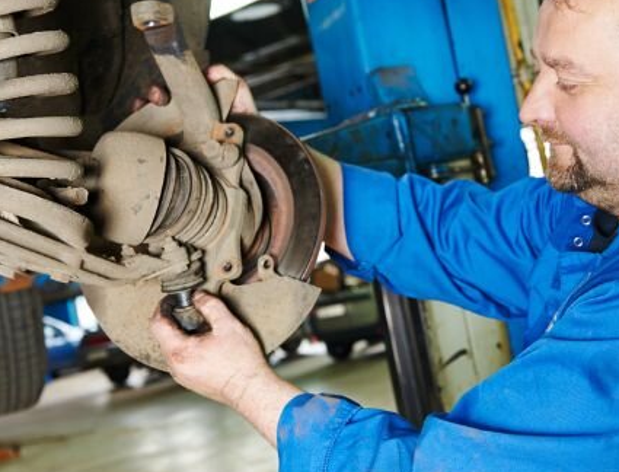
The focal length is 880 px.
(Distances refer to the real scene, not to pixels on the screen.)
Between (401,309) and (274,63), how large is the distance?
8.77 m

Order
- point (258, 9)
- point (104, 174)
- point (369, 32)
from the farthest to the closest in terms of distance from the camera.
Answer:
point (258, 9)
point (369, 32)
point (104, 174)

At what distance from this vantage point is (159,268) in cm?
118

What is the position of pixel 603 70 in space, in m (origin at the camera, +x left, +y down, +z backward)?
(-0.34, -0.19, -1.01)

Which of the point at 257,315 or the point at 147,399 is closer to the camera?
the point at 257,315

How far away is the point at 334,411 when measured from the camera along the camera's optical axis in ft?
3.05

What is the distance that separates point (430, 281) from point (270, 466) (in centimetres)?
356

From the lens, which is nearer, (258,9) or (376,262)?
(376,262)

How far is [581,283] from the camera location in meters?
1.04

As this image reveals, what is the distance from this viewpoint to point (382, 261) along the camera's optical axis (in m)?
1.43

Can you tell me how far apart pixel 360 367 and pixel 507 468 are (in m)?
7.44

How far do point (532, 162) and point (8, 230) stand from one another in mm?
1217

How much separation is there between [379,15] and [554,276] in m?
0.81

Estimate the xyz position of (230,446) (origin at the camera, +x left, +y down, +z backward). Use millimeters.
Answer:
(489, 1314, -5504)

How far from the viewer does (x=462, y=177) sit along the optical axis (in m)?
1.82

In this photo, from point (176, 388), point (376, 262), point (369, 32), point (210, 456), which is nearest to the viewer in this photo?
point (376, 262)

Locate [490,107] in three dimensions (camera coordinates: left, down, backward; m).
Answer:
(-0.39, -0.28, -1.87)

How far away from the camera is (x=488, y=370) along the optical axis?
1.87 metres

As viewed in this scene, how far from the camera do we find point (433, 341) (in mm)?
1839

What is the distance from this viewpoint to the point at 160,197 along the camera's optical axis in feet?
3.66

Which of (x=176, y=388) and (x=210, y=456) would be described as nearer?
(x=210, y=456)

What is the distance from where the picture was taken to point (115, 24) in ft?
4.89

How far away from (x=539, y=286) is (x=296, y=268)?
1.16ft
